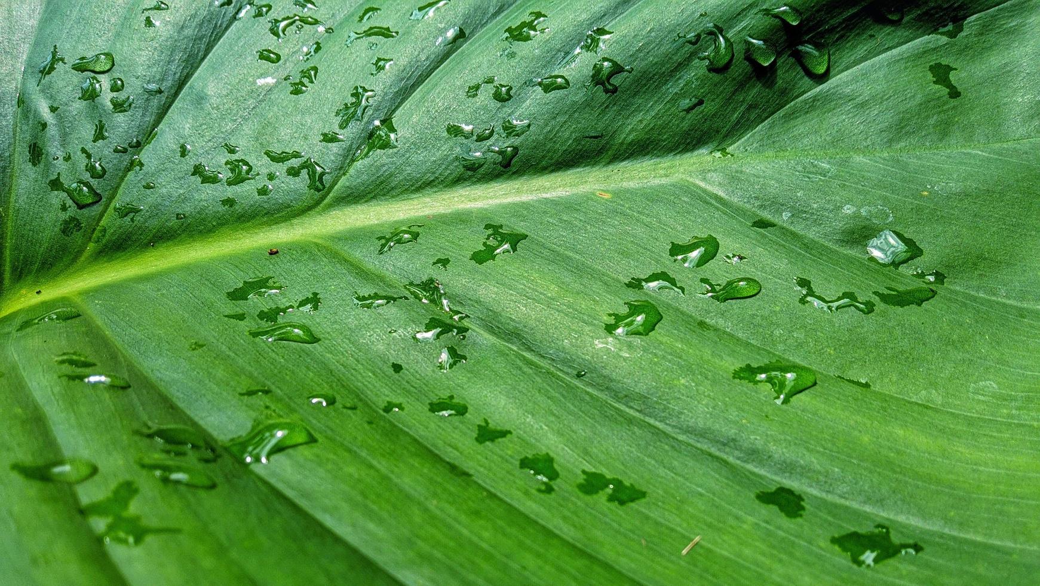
Depth reading at the water droplet near 122,516? A rough figure will do. Tell me briefly. -> The depth is 5 inches.
From this vantage point, how far off is the small water bead near 873,546? A rough figure will do. Tell me briefly. -> 6 inches from the camera.
